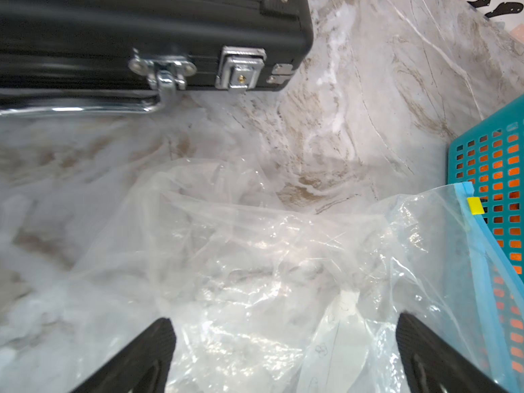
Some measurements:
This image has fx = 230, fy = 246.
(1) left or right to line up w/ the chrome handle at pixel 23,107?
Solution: left
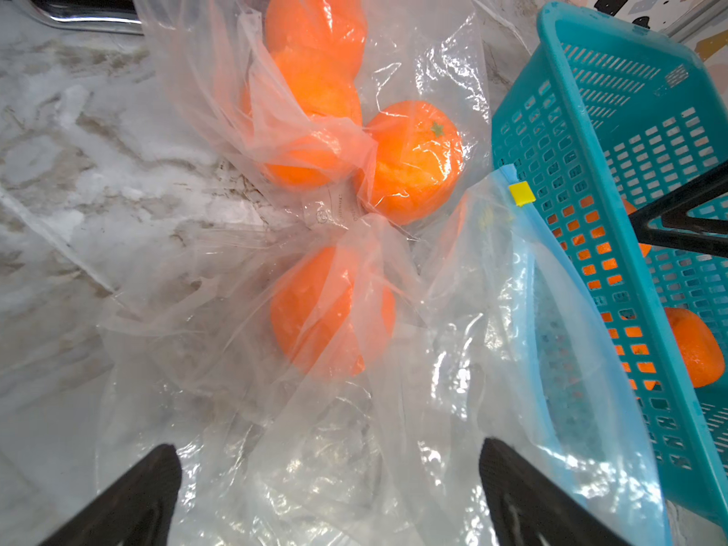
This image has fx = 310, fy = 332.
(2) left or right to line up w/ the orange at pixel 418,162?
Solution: right
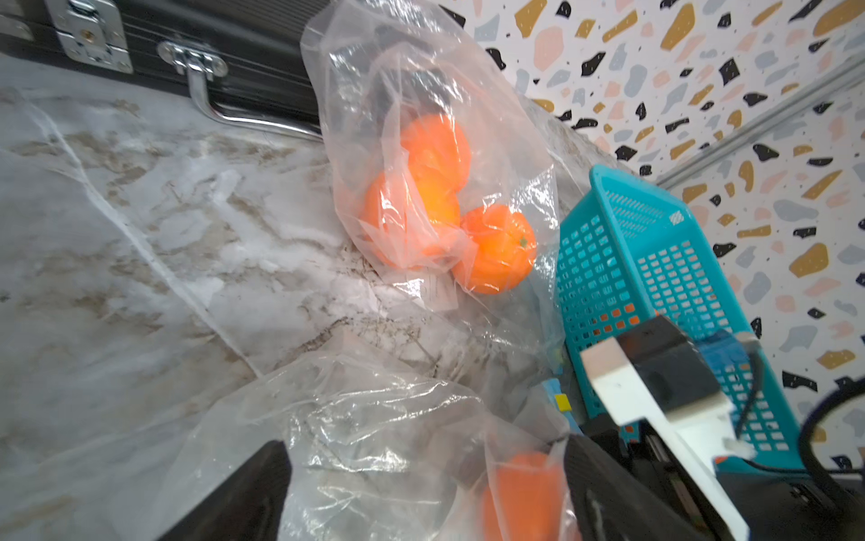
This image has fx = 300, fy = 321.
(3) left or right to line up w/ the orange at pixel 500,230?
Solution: right
